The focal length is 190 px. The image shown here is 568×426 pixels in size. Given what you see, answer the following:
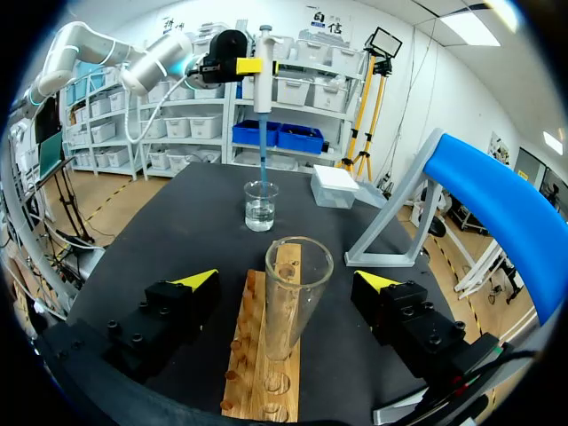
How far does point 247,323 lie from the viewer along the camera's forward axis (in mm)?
192

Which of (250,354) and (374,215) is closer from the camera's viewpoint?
(250,354)

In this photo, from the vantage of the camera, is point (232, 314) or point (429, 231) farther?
point (429, 231)

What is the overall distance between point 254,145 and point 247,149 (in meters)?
0.476

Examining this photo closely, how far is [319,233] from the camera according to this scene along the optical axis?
391 millimetres

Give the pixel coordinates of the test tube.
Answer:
[298, 284]

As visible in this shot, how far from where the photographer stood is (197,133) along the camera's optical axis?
5.395 feet

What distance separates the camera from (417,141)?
2076mm

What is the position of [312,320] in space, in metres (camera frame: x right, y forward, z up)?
(0.035, 0.227, -0.159)

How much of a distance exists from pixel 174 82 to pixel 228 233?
196.6 centimetres

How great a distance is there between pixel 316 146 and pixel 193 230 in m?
1.496

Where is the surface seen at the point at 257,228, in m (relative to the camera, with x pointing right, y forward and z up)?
(-0.059, 0.364, -0.041)

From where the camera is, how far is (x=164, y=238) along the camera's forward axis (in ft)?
1.001

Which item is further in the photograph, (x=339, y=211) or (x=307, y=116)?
(x=307, y=116)

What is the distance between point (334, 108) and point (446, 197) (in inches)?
88.78

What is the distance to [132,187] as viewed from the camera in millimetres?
1716

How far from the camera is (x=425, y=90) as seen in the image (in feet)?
5.422

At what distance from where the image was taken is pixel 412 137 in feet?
6.729
